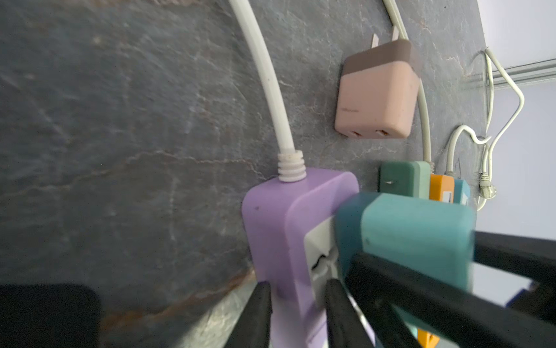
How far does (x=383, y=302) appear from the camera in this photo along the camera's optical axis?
2.99 inches

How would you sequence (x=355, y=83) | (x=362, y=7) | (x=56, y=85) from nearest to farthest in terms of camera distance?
(x=56, y=85) → (x=355, y=83) → (x=362, y=7)

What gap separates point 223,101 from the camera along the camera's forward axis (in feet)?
0.309

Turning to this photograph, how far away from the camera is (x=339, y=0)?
0.135 m

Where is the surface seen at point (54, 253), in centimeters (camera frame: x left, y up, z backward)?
(6.3, -2.1, -6.8)

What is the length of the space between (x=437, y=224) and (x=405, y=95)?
0.070 m

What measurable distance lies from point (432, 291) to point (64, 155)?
113mm

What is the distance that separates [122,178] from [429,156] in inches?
9.92

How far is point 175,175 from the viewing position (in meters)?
0.085

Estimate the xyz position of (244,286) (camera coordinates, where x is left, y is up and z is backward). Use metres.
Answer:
(0.015, -0.050, -0.107)

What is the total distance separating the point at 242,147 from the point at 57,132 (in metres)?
0.058

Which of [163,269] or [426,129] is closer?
[163,269]

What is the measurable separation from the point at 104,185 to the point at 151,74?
0.037 m

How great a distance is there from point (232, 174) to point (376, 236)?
0.207 ft

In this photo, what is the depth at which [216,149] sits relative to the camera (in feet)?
0.308

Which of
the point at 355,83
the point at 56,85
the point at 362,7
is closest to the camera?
the point at 56,85

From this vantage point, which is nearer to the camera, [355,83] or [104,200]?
[104,200]

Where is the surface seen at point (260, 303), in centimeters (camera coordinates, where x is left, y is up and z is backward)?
(0.6, -4.3, -8.0)

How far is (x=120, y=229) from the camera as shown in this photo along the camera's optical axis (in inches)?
3.01

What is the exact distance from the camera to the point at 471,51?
1.194 feet

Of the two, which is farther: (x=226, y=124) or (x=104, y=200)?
(x=226, y=124)

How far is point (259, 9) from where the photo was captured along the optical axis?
0.332 ft

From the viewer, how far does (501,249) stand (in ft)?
0.259
